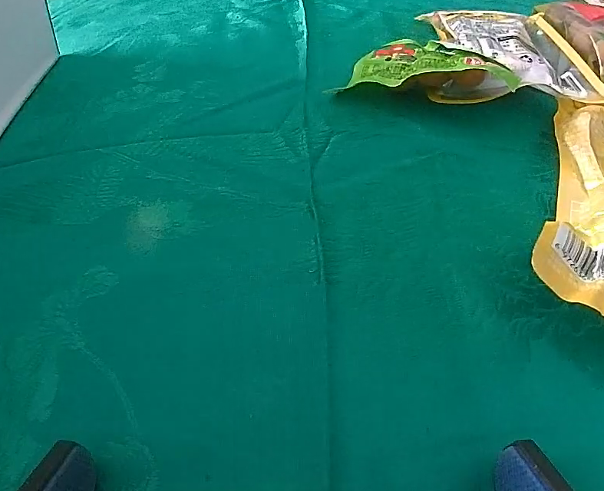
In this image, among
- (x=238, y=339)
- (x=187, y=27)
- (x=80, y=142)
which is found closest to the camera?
(x=238, y=339)

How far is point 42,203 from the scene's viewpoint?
177mm

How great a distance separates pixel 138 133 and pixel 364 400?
160mm

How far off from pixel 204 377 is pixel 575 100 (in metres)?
0.211

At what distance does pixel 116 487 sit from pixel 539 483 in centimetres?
10.1

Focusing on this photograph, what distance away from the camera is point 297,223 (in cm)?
16.5

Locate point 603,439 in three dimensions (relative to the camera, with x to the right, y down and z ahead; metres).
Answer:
(0.089, 0.053, 0.109)

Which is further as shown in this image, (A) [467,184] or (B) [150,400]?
(A) [467,184]

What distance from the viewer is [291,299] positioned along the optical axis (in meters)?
0.143

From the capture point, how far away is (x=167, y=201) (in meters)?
0.174

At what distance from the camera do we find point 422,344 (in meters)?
0.132

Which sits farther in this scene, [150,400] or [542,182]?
[542,182]

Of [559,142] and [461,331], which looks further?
[559,142]

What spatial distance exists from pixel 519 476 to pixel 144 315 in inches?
4.48

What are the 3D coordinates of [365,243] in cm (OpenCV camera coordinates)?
(2.1, -0.1, 15.9)

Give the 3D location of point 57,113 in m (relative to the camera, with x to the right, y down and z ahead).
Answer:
(-0.133, -0.077, 0.230)

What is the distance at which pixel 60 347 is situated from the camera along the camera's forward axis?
13.0cm

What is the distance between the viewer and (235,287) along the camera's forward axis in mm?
146

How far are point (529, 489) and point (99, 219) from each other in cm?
16.5

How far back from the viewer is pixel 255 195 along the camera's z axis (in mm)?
176

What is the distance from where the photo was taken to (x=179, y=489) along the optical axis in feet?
0.334

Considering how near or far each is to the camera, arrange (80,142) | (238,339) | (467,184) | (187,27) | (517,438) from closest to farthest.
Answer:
(517,438), (238,339), (467,184), (80,142), (187,27)

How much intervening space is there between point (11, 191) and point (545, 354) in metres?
0.221
